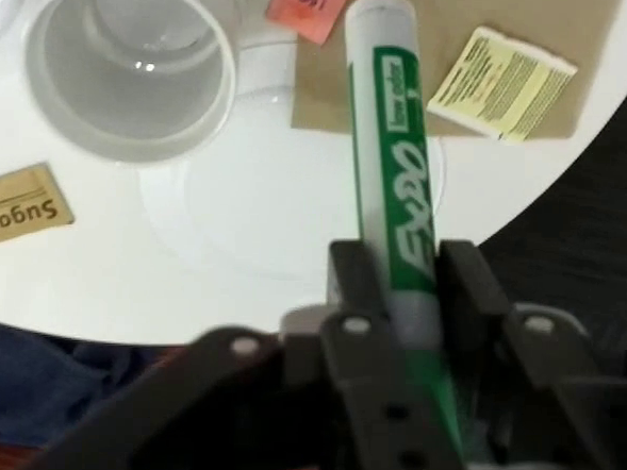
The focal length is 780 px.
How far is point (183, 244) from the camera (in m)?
0.507
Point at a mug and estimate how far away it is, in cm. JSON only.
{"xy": [131, 65], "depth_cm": 40.6}
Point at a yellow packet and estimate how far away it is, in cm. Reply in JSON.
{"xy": [505, 81], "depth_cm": 43.5}
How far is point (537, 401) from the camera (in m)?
0.107
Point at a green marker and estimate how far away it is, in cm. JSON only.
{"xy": [392, 174], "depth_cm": 16.9}
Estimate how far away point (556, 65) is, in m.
0.431
